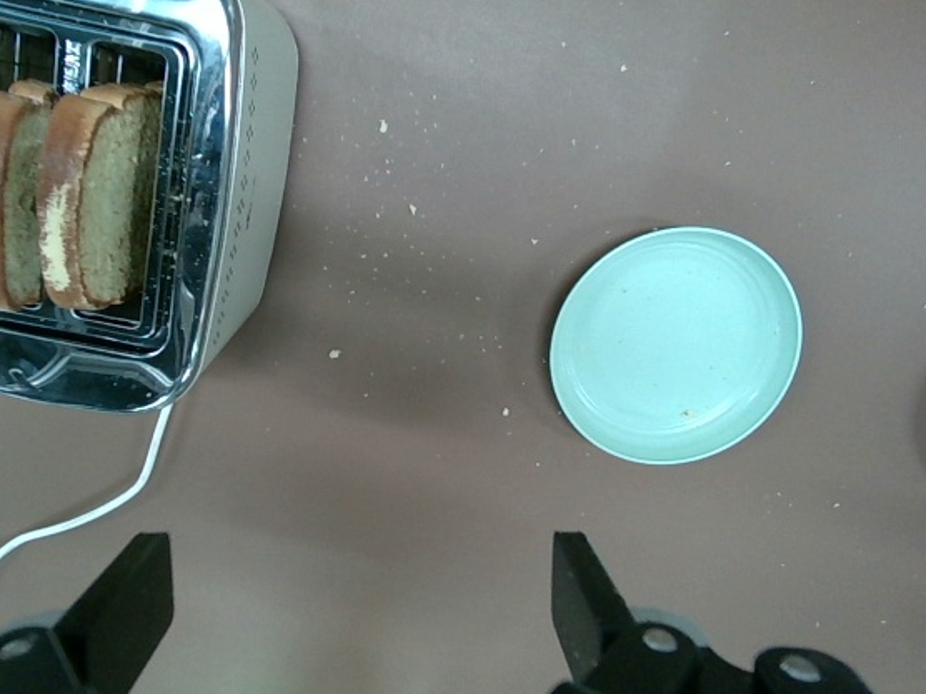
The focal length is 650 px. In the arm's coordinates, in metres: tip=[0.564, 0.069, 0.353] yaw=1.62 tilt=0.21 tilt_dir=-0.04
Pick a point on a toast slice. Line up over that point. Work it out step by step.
Toast slice: pixel (9, 127)
Going straight down, the gripper lands at: (398, 248)
Offset right in the image ≈ -0.157 m
Offset up in the image ≈ 0.103 m
Image right, in the arm's axes = (cos(yaw), sin(yaw)) = (cos(1.62), sin(1.62)) = (-0.049, 0.999)
Image up, in the arm's axes = (-sin(yaw), cos(yaw)) = (-0.999, -0.049)
Move = offset right * image right + offset up * image up = -0.157 * (-0.049, 0.999) + 0.103 * (-0.999, -0.049) = (-0.095, -0.162) m
New position = tip + move = (0.564, 0.069) + (-0.095, -0.162) = (0.469, -0.093) m
Length of the move = sqrt((-0.095)^2 + (-0.162)^2) = 0.188 m
Lined up already (within 0.02 m)? 0.188 >= 0.02, so no
